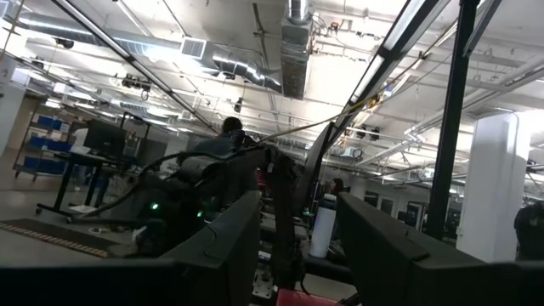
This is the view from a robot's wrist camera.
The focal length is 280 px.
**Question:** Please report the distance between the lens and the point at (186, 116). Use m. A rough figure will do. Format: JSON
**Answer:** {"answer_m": 5.3}

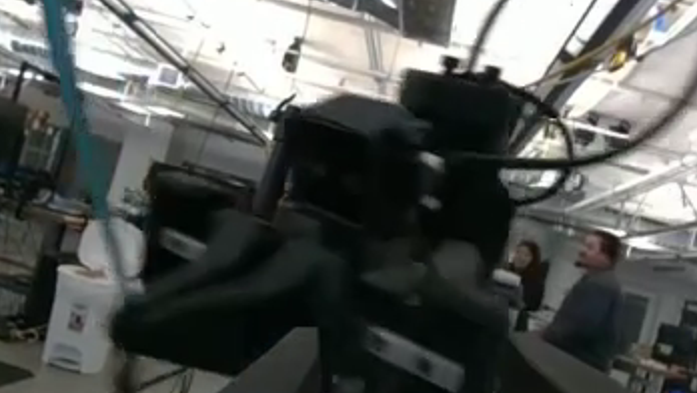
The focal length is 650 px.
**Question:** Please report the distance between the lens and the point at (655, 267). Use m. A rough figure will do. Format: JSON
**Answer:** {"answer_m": 5.1}

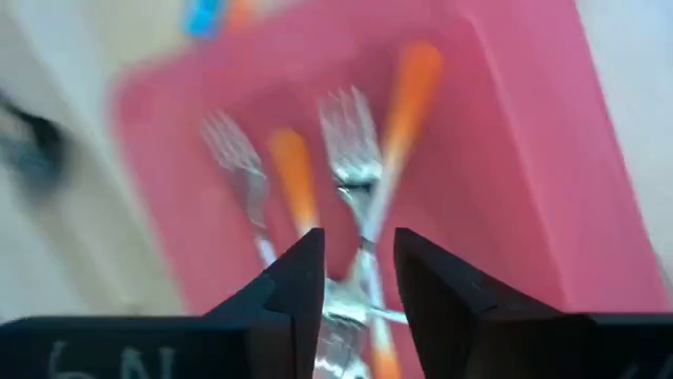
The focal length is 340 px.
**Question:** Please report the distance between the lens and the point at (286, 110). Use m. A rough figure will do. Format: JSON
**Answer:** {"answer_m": 0.2}

